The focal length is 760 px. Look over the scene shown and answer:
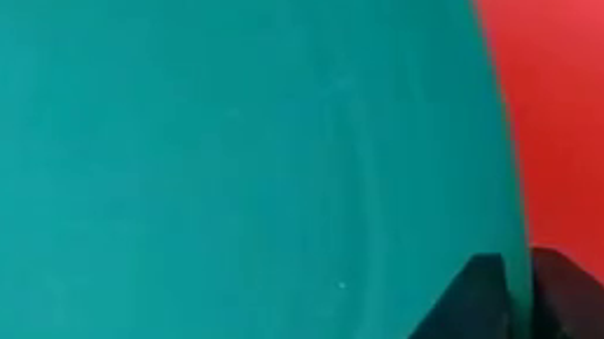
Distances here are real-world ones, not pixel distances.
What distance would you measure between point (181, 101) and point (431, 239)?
60 millimetres

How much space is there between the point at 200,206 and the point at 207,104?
0.022 m

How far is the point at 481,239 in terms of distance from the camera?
125 mm

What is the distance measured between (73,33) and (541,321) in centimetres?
12.1

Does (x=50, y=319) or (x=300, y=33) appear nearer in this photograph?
(x=300, y=33)

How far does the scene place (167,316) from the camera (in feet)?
0.571

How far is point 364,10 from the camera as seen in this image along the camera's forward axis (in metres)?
0.132

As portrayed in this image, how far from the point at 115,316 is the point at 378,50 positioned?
0.090 m

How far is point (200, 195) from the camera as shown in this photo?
0.165 meters

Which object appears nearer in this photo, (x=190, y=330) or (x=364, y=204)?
(x=364, y=204)

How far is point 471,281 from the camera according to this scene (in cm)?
9.2

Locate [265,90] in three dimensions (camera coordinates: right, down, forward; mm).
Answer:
(-6, -15, 150)

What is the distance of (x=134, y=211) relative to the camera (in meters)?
0.173

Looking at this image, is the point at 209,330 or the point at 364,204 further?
the point at 209,330

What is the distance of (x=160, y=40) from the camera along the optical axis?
159mm

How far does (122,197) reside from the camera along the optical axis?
6.84 inches

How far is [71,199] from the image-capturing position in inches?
7.08

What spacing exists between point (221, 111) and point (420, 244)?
0.161ft

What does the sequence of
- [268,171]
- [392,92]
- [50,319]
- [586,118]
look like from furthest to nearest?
[586,118] > [50,319] > [268,171] > [392,92]

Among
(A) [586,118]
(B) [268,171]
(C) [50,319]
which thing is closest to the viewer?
(B) [268,171]

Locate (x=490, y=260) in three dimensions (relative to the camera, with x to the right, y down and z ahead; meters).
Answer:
(0.025, 0.012, 0.100)

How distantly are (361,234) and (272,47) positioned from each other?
39mm

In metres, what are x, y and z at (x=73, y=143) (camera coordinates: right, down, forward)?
(-0.049, -0.006, 0.176)
